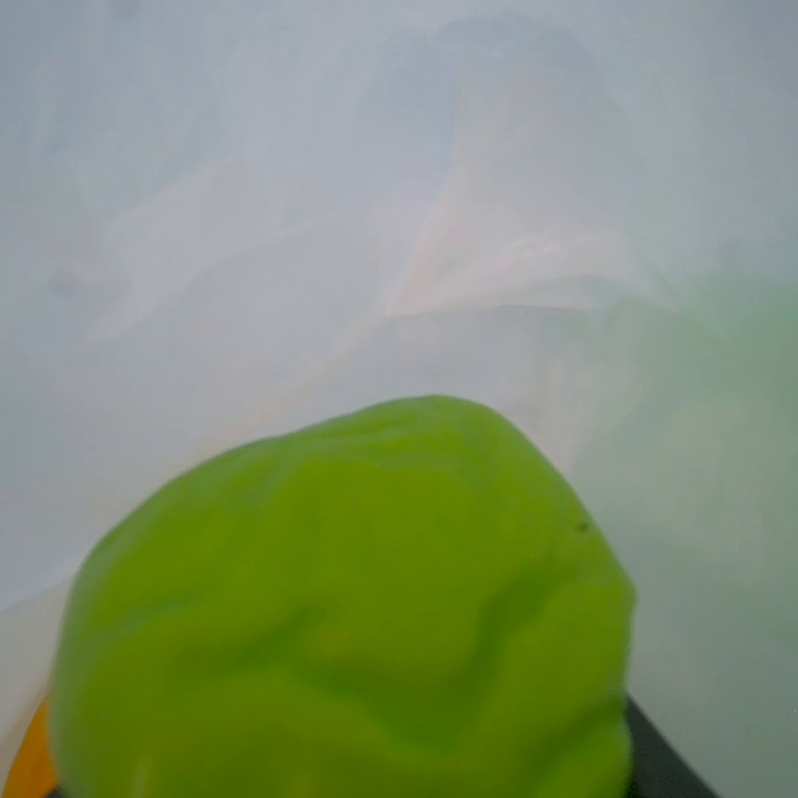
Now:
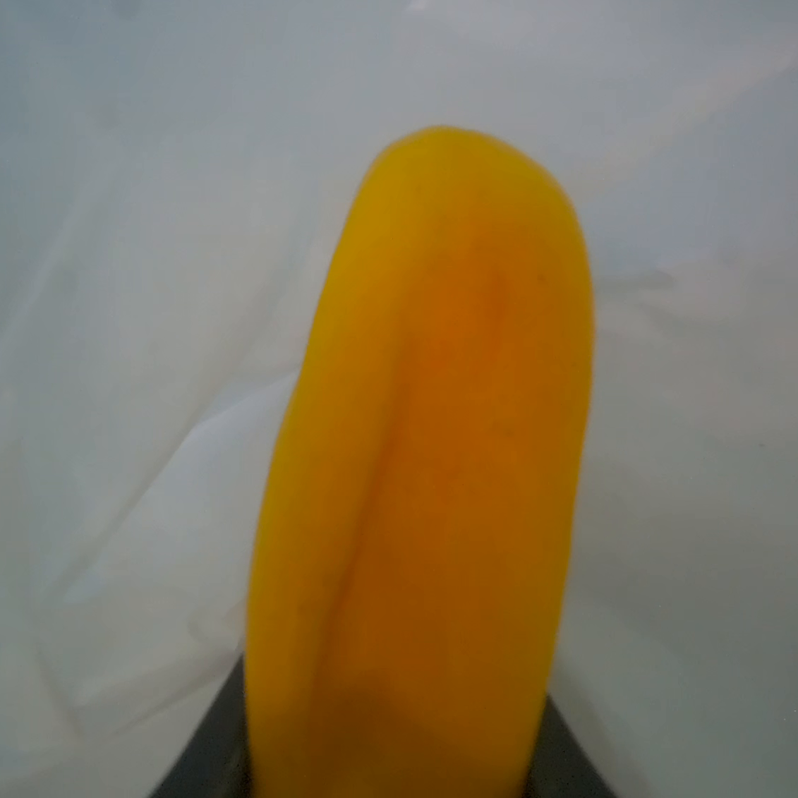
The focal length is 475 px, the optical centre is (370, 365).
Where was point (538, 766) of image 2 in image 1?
on the gripper
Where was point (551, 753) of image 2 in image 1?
on the gripper
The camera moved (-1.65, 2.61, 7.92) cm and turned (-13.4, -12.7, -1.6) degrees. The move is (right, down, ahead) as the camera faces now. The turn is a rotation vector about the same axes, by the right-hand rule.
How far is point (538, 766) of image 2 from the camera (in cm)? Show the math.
Match in image 1: it moves with the camera, so can't triangulate
Depth by eye ≈ 6.3 cm
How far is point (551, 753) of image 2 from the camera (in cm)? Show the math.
Match in image 1: it moves with the camera, so can't triangulate
Depth by eye ≈ 6.4 cm
